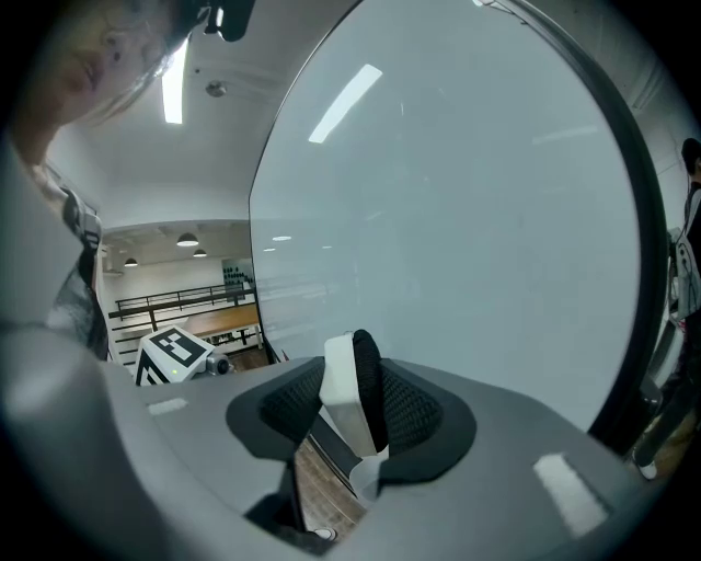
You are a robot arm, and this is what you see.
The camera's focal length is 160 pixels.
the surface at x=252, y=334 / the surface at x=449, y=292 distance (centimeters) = 330.5
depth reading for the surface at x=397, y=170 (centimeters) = 12.5
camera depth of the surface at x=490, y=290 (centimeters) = 8.6
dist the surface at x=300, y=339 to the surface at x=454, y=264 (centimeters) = 37.3
